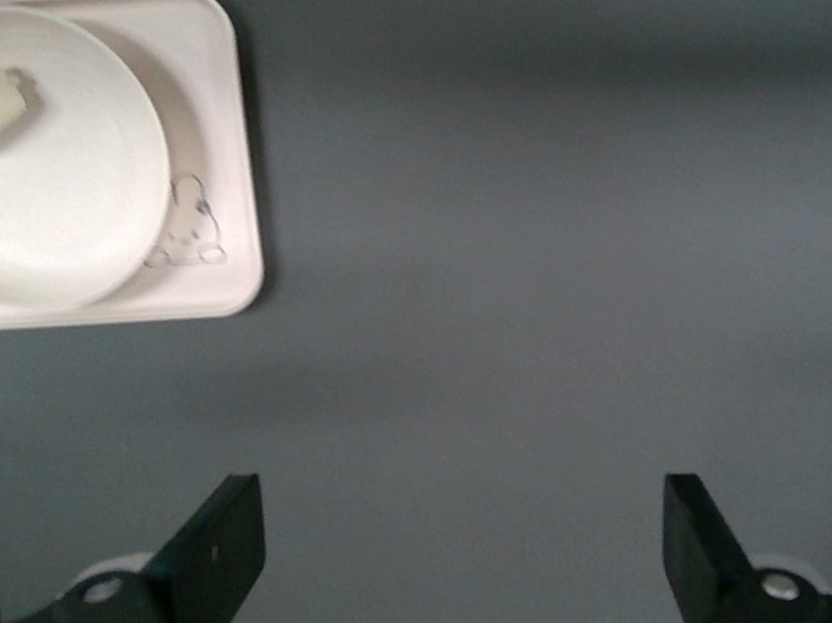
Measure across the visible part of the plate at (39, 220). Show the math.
True span ≈ 20.2 cm
Opposite edges: (46, 13), (46, 307)
Span in pixels = 307 - 13 = 294 px
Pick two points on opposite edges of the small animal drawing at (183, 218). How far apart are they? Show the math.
True span ≈ 6.3 cm
Opposite edges: (182, 174), (186, 264)
Span in pixels = sqrt((186 - 182)^2 + (264 - 174)^2) = 90 px
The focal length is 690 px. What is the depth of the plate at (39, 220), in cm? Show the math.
Distance from the camera = focal length * true span / span in pixels = 690 * 20.2 / 294 = 47.4 cm
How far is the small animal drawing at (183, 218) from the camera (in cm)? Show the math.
Distance from the camera = focal length * true span / span in pixels = 690 * 6.3 / 90 = 48.3 cm
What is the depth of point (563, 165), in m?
0.47
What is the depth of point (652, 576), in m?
0.52
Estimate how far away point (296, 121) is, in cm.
46.6
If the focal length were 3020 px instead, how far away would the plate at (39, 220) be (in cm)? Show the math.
Distance from the camera = focal length * true span / span in pixels = 3020 * 20.2 / 294 = 207.5 cm
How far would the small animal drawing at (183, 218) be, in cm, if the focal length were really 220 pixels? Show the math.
Distance from the camera = focal length * true span / span in pixels = 220 * 6.3 / 90 = 15.4 cm
